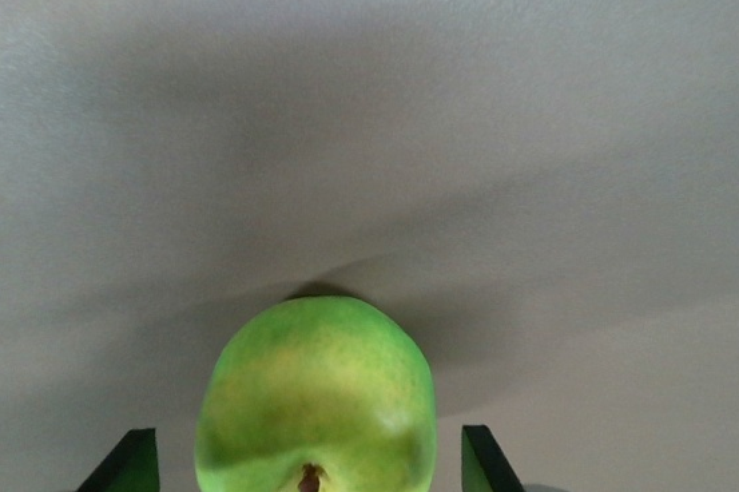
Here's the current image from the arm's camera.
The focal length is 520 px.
1. How far the fingers are from the apple at (316, 439)?
around 2.2 centimetres
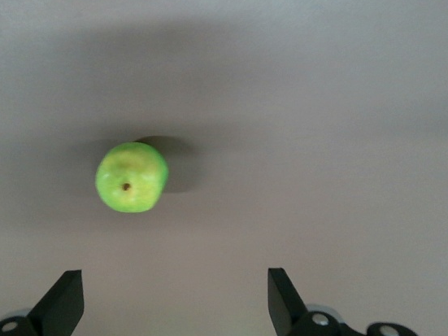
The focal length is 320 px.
2. How far the fingers are from the apple?
around 19.2 centimetres
